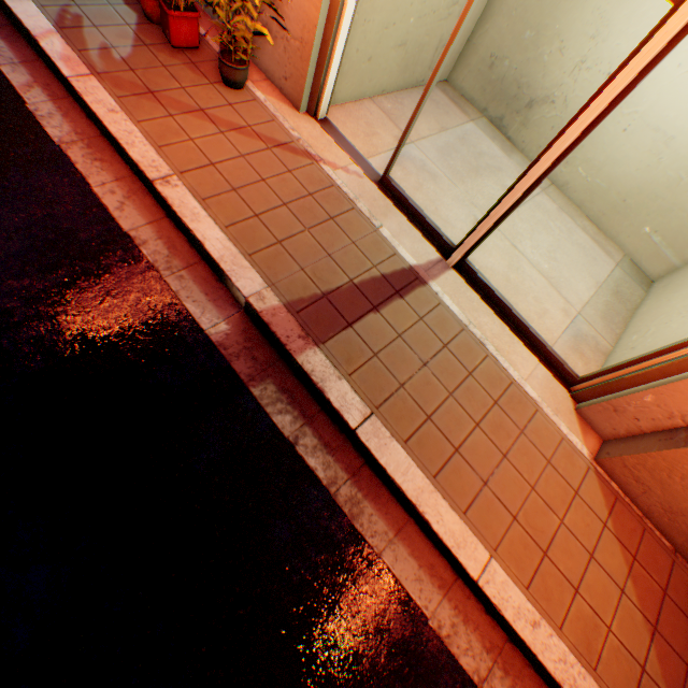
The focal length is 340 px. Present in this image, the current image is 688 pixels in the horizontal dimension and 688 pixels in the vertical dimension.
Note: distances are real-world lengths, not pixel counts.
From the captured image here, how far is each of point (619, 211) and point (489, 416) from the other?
4002 millimetres

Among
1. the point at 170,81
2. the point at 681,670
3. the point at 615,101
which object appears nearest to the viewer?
the point at 615,101

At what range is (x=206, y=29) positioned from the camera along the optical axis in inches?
164

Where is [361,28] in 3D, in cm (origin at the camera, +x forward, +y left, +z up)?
(367, -19, 337)

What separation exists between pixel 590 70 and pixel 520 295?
3.11 metres

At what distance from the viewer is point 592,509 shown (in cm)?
305

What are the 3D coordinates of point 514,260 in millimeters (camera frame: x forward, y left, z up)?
(4180, -2070, 1012)

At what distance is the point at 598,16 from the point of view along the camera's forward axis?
13.3 ft

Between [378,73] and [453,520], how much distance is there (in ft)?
16.9

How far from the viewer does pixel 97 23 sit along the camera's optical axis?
3.61m

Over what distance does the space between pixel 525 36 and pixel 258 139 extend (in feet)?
13.1

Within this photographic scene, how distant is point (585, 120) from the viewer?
93.0 inches

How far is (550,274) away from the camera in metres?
4.30

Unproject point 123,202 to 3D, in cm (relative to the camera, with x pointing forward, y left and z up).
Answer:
(307, 197, 126)

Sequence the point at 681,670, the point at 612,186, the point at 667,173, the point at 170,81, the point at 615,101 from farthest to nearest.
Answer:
the point at 612,186 → the point at 667,173 → the point at 170,81 → the point at 681,670 → the point at 615,101

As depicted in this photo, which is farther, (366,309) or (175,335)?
(366,309)

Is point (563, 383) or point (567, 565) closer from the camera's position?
point (567, 565)

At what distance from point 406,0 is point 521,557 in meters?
5.58

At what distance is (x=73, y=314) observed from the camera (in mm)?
2570

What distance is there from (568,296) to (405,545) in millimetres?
3508

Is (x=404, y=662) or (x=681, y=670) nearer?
(x=404, y=662)

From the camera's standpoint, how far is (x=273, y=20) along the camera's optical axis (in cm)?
332

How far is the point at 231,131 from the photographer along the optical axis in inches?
141
